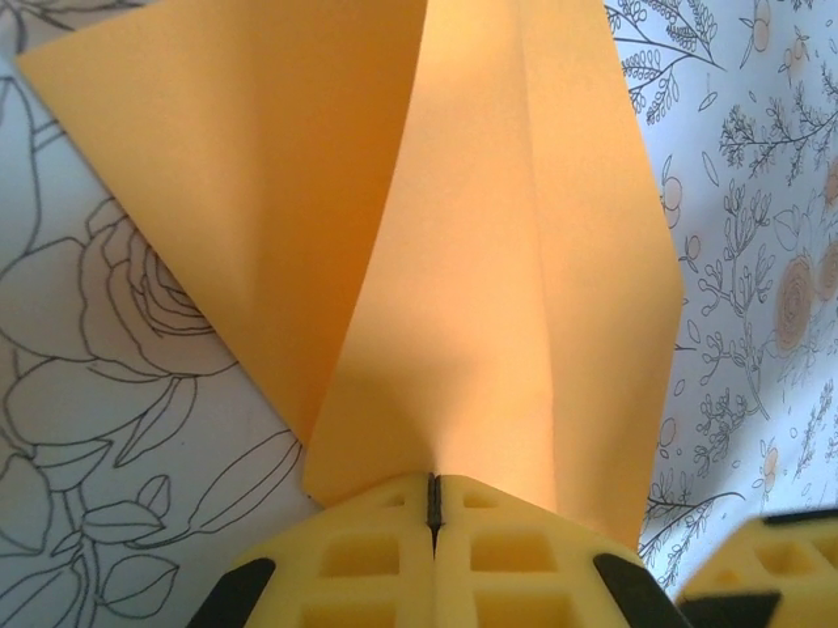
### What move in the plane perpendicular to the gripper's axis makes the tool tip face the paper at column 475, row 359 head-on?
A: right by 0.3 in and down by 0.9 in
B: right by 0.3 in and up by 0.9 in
B

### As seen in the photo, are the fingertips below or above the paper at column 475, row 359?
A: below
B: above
A

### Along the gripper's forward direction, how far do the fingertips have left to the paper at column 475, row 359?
0.5 in

